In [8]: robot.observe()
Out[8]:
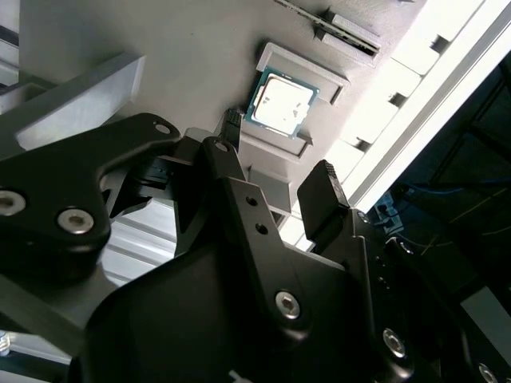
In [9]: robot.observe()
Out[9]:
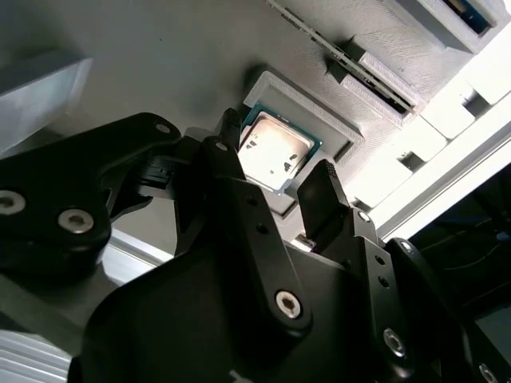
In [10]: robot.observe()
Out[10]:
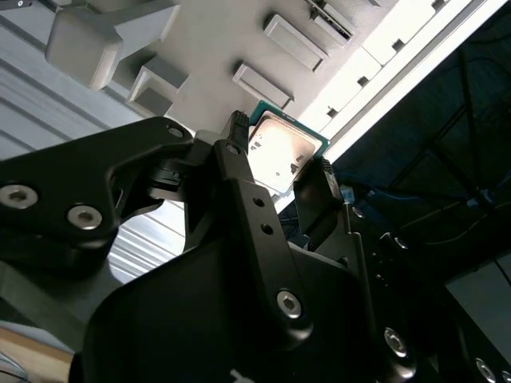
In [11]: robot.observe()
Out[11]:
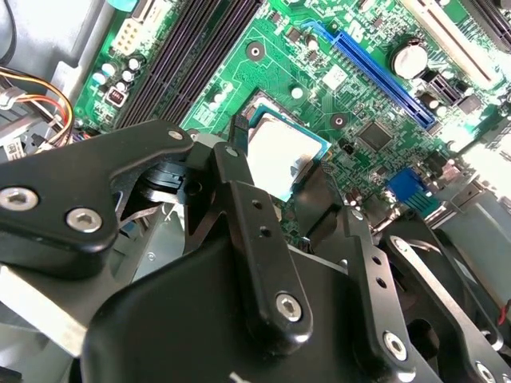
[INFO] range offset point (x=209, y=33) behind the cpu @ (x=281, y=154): 1.7 inches
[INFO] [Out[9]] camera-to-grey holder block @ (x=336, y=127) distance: 5.8 inches
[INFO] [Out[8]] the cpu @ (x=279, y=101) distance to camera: 7.9 inches
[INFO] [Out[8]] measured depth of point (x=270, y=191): 9.0 inches
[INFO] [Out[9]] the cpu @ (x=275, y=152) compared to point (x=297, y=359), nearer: Point (x=297, y=359)
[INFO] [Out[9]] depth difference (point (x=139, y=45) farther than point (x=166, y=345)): 3.3 inches
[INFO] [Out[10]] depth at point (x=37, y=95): 12.5 inches
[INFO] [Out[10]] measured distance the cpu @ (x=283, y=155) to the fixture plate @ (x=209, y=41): 6.9 inches
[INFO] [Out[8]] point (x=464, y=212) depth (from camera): 49.7 inches
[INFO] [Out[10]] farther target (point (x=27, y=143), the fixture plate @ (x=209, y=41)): Point (x=27, y=143)
